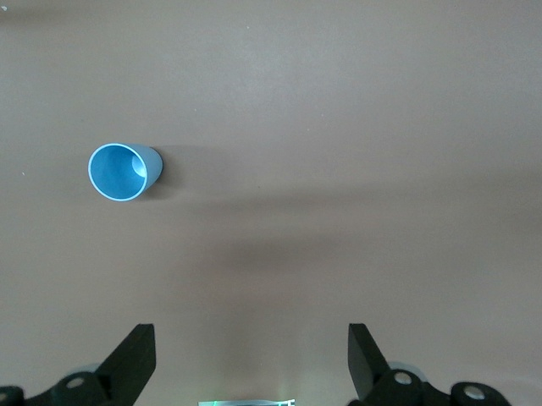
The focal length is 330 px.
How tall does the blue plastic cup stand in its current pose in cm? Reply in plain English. I'd say 9.6 cm.
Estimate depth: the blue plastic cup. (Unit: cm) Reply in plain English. Its depth is about 50.5 cm.
